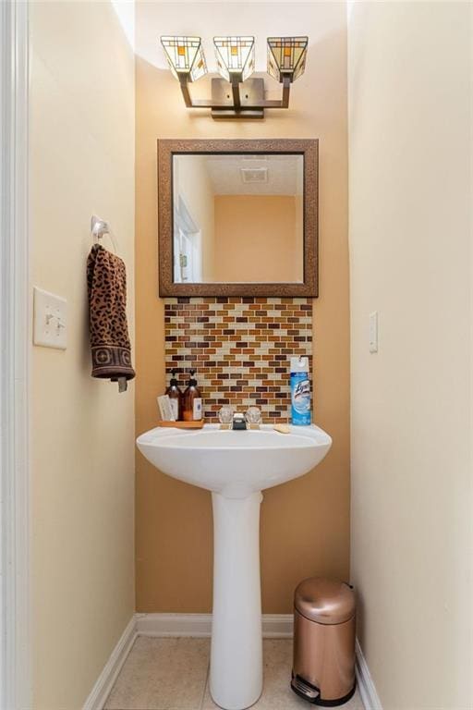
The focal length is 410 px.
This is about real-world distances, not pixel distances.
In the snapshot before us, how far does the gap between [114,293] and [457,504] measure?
948 mm

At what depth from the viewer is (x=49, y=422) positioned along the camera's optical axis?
0.93 m

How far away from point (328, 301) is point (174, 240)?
63 cm

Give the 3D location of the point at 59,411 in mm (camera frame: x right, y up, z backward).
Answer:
(-421, -135, -976)

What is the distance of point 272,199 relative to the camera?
1554mm

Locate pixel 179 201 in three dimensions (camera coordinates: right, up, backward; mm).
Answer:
(-219, 590, -1584)

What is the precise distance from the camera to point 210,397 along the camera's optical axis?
155cm

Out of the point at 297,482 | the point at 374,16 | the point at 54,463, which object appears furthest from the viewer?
the point at 297,482

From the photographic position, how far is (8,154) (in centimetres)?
79

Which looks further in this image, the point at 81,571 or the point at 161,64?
the point at 161,64

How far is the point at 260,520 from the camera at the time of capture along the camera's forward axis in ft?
5.07

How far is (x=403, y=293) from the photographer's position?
0.98 metres

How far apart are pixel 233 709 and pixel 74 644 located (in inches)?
20.7

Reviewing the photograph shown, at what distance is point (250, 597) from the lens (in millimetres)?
1229

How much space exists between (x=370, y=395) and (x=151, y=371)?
802 millimetres

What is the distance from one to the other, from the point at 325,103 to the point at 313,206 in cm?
40

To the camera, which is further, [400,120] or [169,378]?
[169,378]

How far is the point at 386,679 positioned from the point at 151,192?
172cm

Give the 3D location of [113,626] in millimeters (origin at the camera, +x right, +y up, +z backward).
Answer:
(-397, -872, -1319)

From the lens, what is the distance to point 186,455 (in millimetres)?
1082

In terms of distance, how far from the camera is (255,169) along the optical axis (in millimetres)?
1569

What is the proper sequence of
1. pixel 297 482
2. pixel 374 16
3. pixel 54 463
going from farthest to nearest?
1. pixel 297 482
2. pixel 374 16
3. pixel 54 463

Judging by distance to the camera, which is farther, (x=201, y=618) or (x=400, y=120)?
(x=201, y=618)
